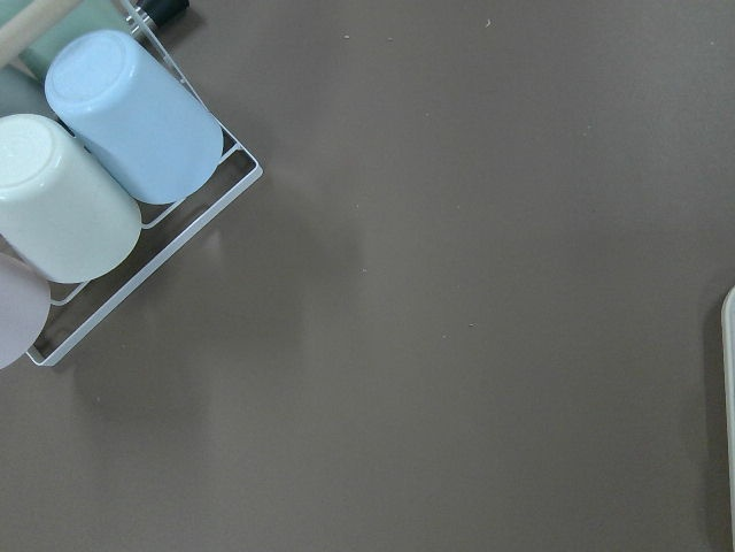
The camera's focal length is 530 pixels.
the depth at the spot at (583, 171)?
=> about 16.4 in
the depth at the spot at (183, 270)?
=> about 16.6 in
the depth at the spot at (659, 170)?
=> about 16.3 in
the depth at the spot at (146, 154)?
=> about 12.1 in
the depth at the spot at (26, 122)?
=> about 11.1 in
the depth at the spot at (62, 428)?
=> about 15.8 in
